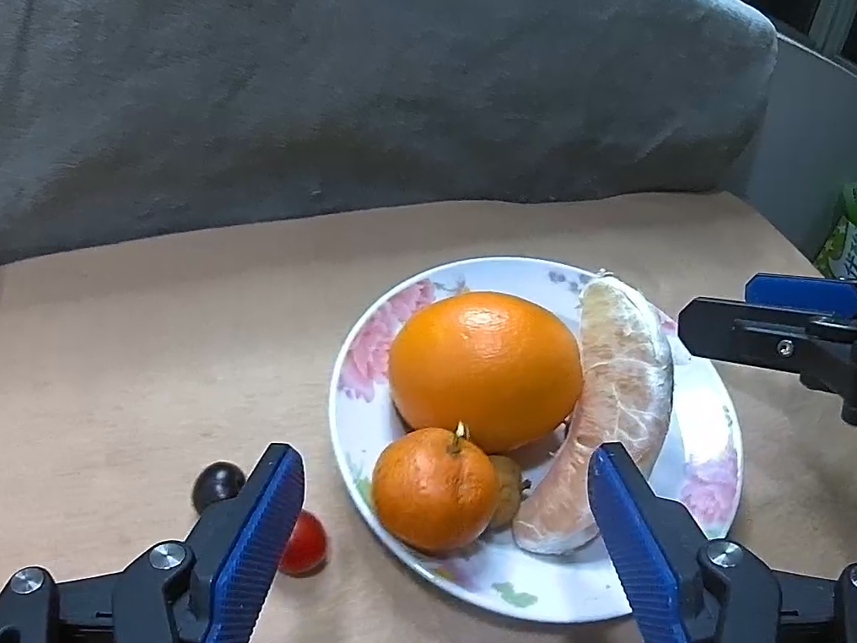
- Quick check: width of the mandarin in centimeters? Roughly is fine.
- 4 cm
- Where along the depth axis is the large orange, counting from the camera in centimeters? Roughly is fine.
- 18 cm
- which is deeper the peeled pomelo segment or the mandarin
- the peeled pomelo segment
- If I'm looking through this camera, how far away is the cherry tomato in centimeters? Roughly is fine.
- 16 cm
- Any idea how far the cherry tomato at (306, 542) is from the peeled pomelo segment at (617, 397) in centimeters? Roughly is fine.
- 12 cm
